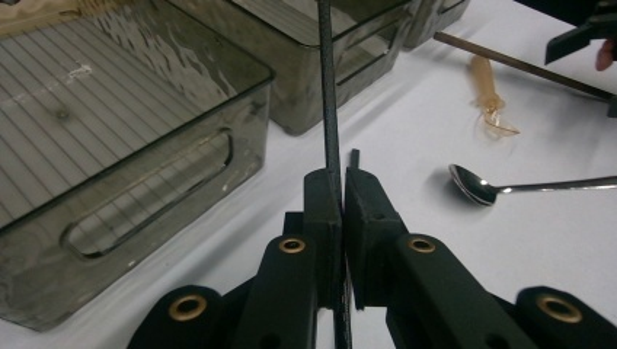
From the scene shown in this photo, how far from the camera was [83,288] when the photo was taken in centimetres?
14.7

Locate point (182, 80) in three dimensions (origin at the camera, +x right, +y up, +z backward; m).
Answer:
(-0.096, 0.071, -0.239)

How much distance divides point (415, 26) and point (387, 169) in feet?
0.581

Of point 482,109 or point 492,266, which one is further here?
point 482,109

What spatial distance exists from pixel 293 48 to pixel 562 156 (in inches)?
10.34

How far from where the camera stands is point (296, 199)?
0.702 ft

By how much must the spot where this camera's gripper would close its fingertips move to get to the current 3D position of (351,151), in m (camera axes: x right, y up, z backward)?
(0.023, 0.025, -0.131)

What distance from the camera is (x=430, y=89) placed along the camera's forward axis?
31.0 centimetres

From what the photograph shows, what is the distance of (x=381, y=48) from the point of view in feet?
0.877

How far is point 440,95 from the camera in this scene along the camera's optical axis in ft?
1.010

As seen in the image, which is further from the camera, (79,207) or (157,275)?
(157,275)

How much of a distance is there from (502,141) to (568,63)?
207 mm

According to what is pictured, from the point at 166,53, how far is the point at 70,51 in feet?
0.334

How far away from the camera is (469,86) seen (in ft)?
1.065

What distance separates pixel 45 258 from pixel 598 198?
36.6cm

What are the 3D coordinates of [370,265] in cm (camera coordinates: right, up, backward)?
(1.5, -2.3, -7.8)

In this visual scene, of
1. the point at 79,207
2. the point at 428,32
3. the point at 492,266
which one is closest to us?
the point at 79,207

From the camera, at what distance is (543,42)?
41.0 centimetres

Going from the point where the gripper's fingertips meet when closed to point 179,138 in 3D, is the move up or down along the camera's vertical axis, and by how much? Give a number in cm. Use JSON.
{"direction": "up", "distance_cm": 2.3}

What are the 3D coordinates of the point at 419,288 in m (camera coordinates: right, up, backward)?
(0.021, -0.021, -0.059)

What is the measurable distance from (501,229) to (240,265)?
0.183 meters

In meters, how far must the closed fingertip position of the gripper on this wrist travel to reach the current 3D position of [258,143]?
0.096

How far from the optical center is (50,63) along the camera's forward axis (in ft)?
0.824

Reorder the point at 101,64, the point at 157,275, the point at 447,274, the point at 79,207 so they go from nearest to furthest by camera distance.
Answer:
the point at 447,274
the point at 79,207
the point at 157,275
the point at 101,64

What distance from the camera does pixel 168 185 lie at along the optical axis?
0.199 m

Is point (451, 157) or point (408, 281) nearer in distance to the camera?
point (408, 281)

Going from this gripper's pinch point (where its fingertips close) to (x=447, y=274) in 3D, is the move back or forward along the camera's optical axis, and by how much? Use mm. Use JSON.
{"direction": "back", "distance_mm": 52}
